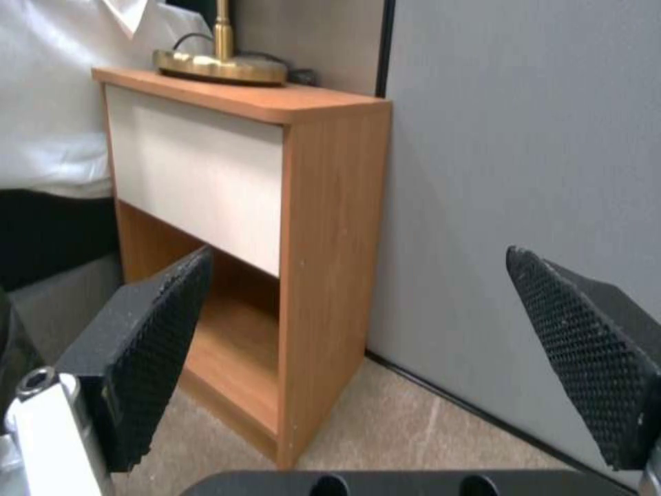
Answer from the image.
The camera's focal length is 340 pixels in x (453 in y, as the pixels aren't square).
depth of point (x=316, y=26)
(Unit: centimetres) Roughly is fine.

66 centimetres

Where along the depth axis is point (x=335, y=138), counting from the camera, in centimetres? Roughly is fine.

47 centimetres

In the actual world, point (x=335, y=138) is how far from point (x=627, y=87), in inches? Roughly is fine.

16 inches

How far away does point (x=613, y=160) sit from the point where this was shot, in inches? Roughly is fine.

19 inches

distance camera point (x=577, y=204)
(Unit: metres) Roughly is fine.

0.51 metres

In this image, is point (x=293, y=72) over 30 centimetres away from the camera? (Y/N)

Y

